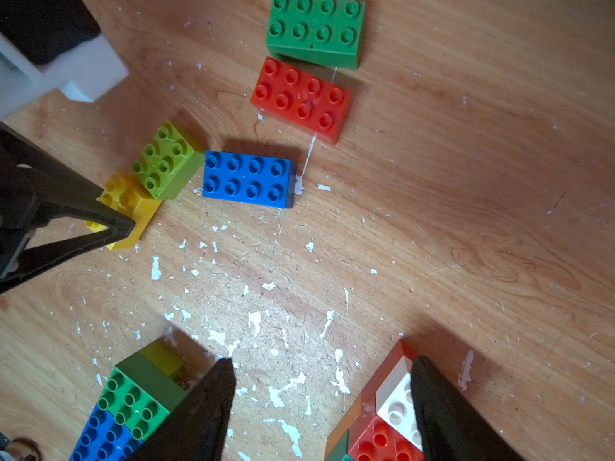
Longest side of the blue brick at x=240, y=178 — how long in millimetres? -> 68
How far away does the green brick at x=314, y=28 sit from the point where this was shot in millimetres? -> 174
What's the depth of the blue brick at x=240, y=178 in this frame in millimetres? -> 189
